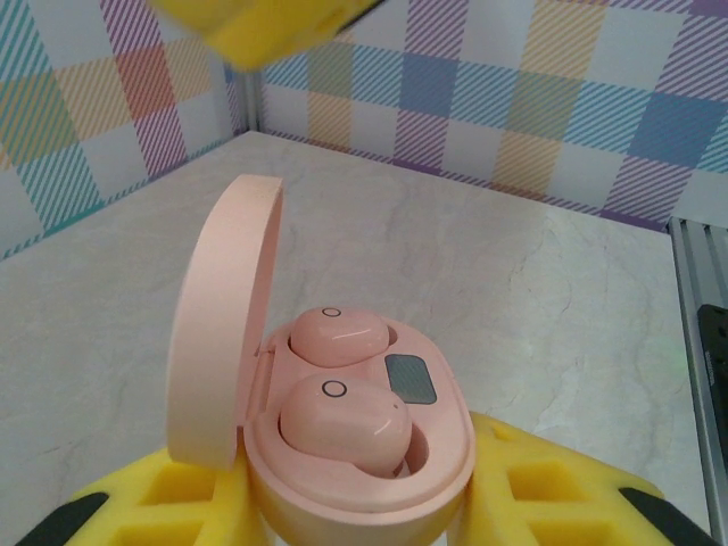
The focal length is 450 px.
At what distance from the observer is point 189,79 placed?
2.356ft

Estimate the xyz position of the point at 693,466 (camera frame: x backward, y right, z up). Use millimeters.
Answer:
(-342, 260, -149)

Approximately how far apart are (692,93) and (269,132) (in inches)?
26.99

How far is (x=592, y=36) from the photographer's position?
57.7 centimetres

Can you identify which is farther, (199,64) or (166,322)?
(199,64)

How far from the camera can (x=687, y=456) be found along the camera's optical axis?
1.144ft

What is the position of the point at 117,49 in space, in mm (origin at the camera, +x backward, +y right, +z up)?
(-592, -321, 301)

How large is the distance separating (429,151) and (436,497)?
0.749 metres

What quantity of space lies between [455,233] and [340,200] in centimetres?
17.1

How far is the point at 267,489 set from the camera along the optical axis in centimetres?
6.3

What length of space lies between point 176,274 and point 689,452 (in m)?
0.508

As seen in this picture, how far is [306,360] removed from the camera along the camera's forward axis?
0.087m

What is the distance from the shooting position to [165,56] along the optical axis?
2.175ft

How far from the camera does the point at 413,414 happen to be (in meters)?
0.076

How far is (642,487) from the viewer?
0.199ft

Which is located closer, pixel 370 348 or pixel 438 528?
pixel 438 528

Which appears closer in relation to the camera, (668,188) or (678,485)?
(678,485)
